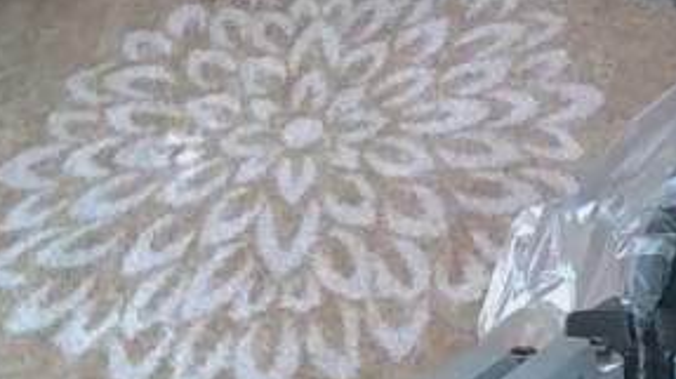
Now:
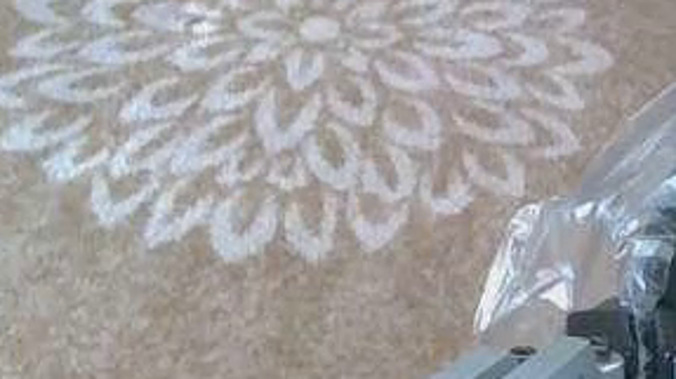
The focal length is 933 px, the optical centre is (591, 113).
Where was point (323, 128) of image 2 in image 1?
[327, 236]
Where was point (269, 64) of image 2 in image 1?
[260, 181]
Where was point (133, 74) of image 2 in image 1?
[127, 222]
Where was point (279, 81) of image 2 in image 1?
[273, 196]
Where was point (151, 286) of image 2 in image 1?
out of view
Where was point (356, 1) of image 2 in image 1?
[334, 93]
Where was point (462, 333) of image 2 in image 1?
out of view
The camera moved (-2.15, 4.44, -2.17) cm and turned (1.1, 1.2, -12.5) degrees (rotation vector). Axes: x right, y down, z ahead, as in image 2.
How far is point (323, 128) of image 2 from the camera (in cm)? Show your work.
In image 1: (327, 236)
Lens distortion: small
Without the rotation = (327, 236) rotated by (-1.1, -1.2, 12.5) degrees = (283, 192)
Disparity in y = 192 - 128 = 64 px
Pixels from centre = 192 - 113 = 79 px
Depth = (focal length * move down - pixels from centre * move ahead) / disparity = (933 * 4.44 - 79 * (-2.17)) / 64 = (4142.52 - (-171.43)) / 64 = 4313.95 / 64 = 67.4 cm
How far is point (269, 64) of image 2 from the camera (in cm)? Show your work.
In image 1: (260, 181)
Lens distortion: small
Without the rotation = (260, 181) rotated by (-1.1, -1.2, 12.5) degrees = (229, 123)
Disparity in y = 123 - 64 = 59 px
Pixels from centre = 123 - 113 = 10 px
Depth = (focal length * move down - pixels from centre * move ahead) / disparity = (933 * 4.44 - 10 * (-2.17)) / 59 = (4142.52 - (-21.7)) / 59 = 4164.22 / 59 = 70.6 cm
